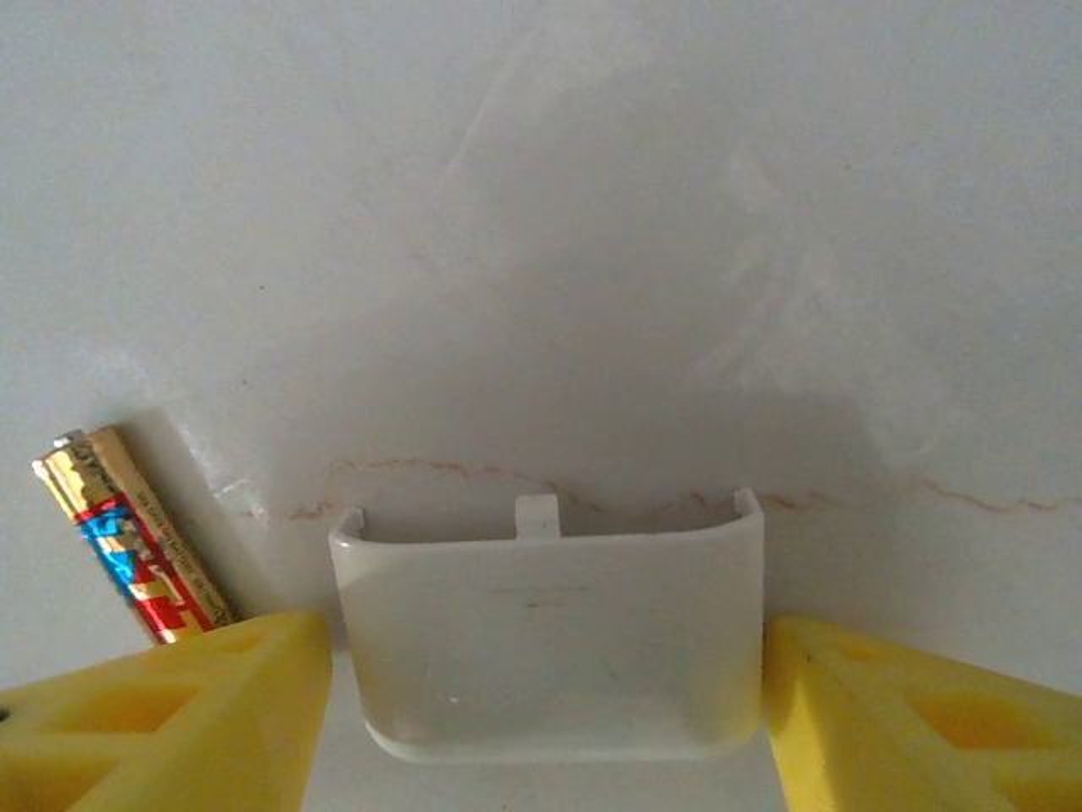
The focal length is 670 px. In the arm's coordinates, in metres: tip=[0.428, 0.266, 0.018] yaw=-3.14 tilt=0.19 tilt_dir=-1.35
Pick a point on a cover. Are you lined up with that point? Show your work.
Cover: at (550, 635)
Spot straight below the gripper: (547, 643)
Offset right in the image: about 0.001 m
Offset up in the image: about 0.012 m
Image right, in the arm's axes = (cos(yaw), sin(yaw)) = (cos(-3.14), sin(-3.14)) = (-1.000, -0.002)
Image up, in the arm's axes = (-sin(yaw), cos(yaw)) = (0.002, -1.000)
Move = offset right * image right + offset up * image up = 0.001 * (-1.000, -0.002) + 0.012 * (0.002, -1.000) = (-0.001, -0.012) m
New position = tip + move = (0.428, 0.266) + (-0.001, -0.012) = (0.427, 0.254) m
Length of the move = sqrt((-0.001)^2 + (-0.012)^2) = 0.012 m
Lined up (within 0.02 m)? 0.012 < 0.02, so yes
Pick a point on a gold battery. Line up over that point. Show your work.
Gold battery: at (132, 533)
Spot straight below the gripper: (547, 643)
Offset right in the image: about -0.054 m
Offset up in the image: about 0.018 m
Image right, in the arm's axes = (cos(yaw), sin(yaw)) = (cos(-3.14), sin(-3.14)) = (-1.000, -0.002)
Image up, in the arm's axes = (-sin(yaw), cos(yaw)) = (0.002, -1.000)
Move = offset right * image right + offset up * image up = -0.054 * (-1.000, -0.002) + 0.018 * (0.002, -1.000) = (0.054, -0.018) m
New position = tip + move = (0.428, 0.266) + (0.054, -0.018) = (0.482, 0.248) m
Length of the move = sqrt(0.054^2 + (-0.018)^2) = 0.057 m
Lined up already (within 0.02 m)? 0.057 >= 0.02, so no
